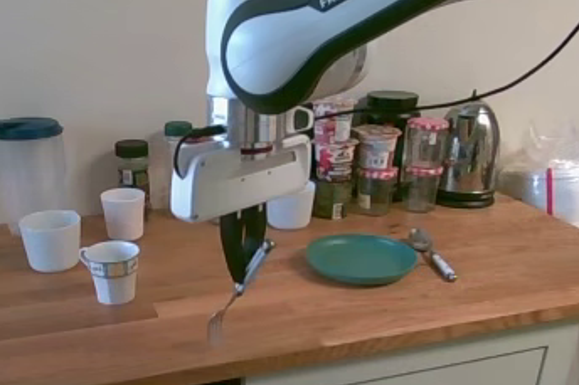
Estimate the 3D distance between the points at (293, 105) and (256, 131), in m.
0.128
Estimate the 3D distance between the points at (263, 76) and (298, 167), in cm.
24.8
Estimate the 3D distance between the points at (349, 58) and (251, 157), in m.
0.170
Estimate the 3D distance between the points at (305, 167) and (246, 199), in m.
0.102
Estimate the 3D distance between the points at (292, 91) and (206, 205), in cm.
18.8
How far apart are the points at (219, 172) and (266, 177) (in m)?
0.075
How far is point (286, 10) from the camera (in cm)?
56.1
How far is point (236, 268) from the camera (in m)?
0.822
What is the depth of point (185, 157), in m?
0.710
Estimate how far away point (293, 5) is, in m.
0.557
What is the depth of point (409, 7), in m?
0.518
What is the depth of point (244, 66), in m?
0.585
